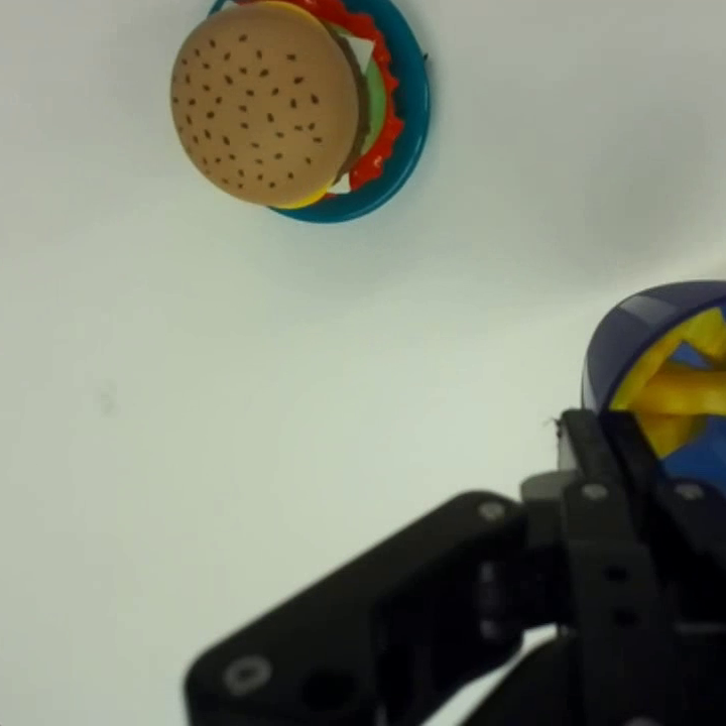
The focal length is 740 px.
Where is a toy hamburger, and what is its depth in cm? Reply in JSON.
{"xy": [282, 87], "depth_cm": 23.8}
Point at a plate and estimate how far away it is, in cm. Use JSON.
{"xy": [341, 208], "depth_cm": 30.7}
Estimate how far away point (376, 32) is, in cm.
26.9
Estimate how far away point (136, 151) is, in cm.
32.9
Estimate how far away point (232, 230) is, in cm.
33.6
